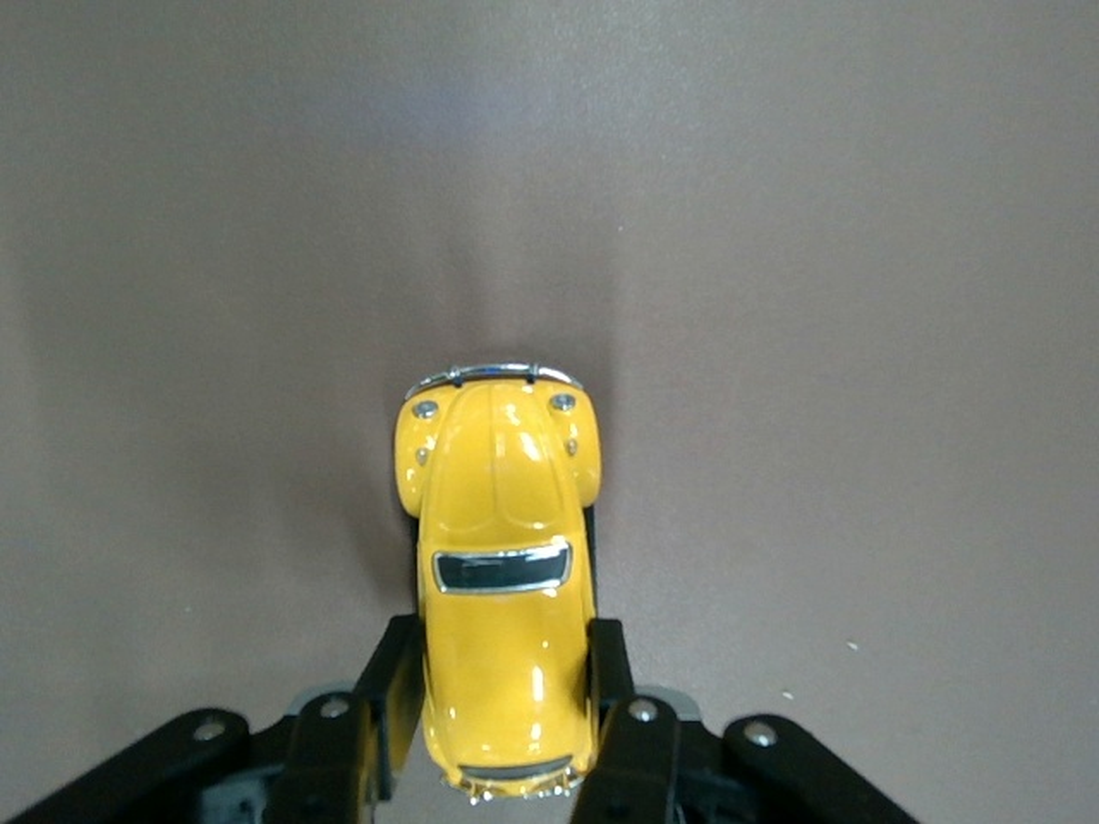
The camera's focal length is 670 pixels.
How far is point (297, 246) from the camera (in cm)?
15.1
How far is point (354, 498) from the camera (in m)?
0.162
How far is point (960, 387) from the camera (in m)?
0.177
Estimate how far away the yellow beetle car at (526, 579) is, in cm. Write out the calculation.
Physical span ≈ 3.7 cm
Edge pixels: (419, 586), (593, 575)
Apparent span = √((593 - 419)² + (586 - 575)²) = 174 px
Distance from the camera = focal length · physical span / apparent span = 670 · 3.7 / 174 = 14.2 cm
